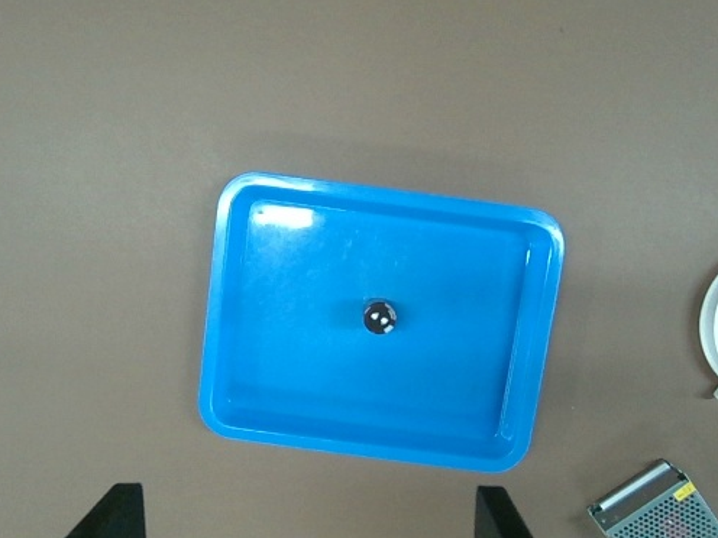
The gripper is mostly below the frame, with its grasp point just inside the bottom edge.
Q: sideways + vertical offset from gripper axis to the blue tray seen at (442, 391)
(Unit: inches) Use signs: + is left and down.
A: (-4.4, 2.6)
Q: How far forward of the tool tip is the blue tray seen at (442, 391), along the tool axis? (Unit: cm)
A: 41.6
